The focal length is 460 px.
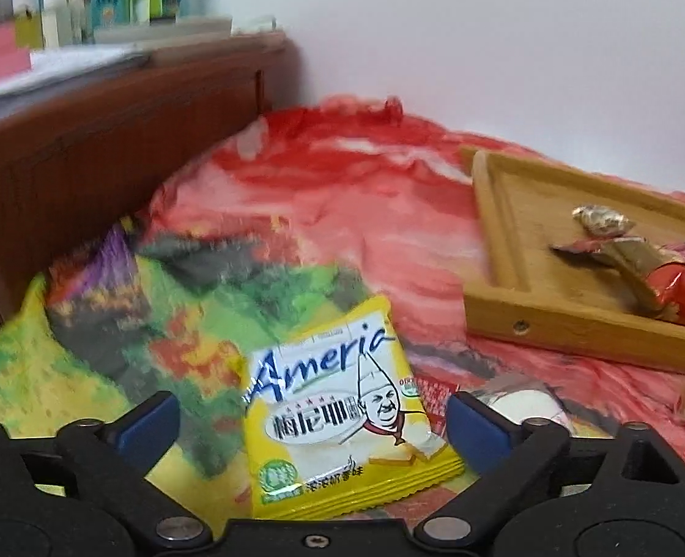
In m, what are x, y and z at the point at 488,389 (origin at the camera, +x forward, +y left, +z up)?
(0.189, -0.065, -0.048)

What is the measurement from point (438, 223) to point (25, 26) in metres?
0.52

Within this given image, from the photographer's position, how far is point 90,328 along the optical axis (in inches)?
8.65

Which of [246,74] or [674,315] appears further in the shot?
[246,74]

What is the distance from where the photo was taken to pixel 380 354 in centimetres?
17.6

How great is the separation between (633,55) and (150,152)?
62.1 cm

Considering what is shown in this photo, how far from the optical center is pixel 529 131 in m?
0.59

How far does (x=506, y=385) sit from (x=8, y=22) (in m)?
0.53

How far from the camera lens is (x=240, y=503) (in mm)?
146

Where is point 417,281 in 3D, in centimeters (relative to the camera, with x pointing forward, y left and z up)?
(25.4, -4.2, -0.2)

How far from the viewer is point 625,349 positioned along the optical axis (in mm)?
196

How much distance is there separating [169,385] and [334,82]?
0.57 m

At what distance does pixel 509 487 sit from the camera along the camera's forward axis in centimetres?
7.1

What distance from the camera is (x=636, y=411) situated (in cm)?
17.9

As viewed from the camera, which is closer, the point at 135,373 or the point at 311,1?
the point at 135,373

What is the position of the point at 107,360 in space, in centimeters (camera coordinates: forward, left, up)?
(19.9, 11.4, -4.0)

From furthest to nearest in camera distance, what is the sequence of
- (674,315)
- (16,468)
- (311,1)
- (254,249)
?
(311,1) > (254,249) > (674,315) > (16,468)

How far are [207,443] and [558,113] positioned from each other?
0.62 metres

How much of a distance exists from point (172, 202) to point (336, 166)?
156 millimetres

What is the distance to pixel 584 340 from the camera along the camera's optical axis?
200 millimetres

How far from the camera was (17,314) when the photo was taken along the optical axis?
0.26m

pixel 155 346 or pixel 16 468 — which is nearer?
pixel 16 468

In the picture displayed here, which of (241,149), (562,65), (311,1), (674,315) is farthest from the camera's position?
(311,1)
